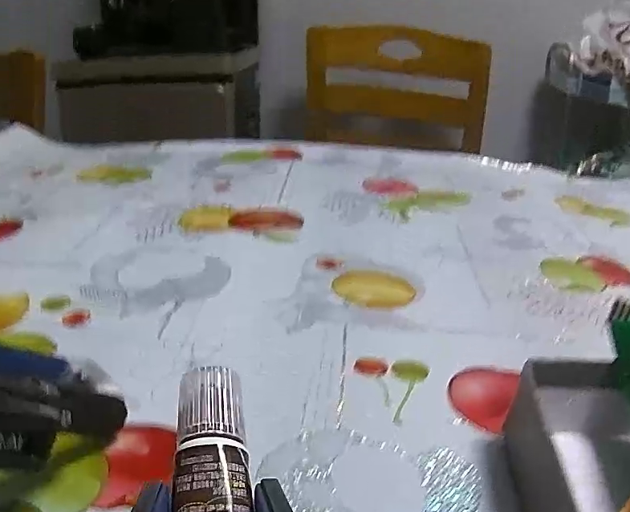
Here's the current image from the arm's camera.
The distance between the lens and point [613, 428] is 25.1 centimetres.
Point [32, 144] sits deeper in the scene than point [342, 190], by 13.0 centimetres.
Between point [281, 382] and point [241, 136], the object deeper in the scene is point [241, 136].
